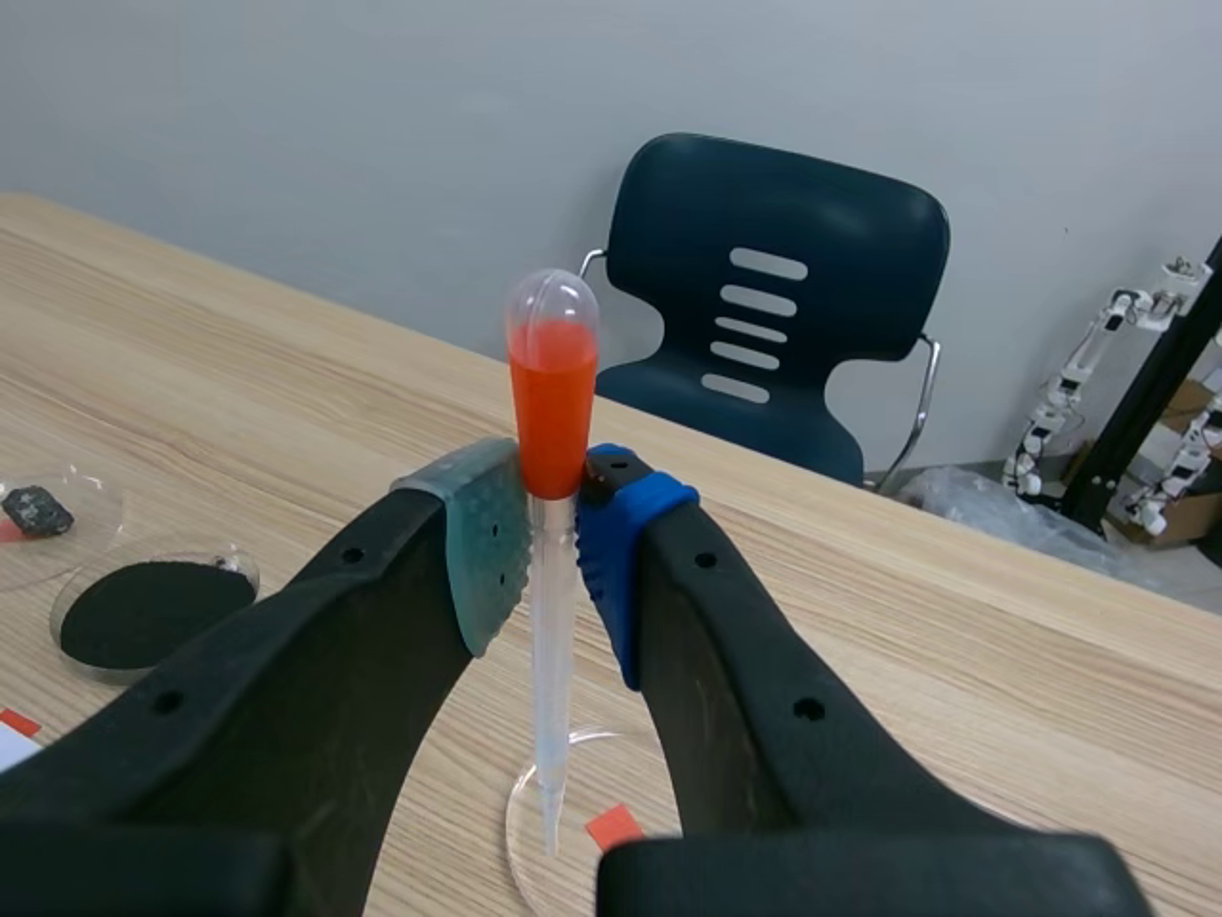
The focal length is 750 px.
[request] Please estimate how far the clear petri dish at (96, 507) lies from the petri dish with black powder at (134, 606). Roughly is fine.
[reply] 9 cm
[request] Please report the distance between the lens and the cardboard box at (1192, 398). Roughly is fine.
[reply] 150 cm
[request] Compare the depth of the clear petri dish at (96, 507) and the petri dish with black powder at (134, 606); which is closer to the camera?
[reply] The petri dish with black powder
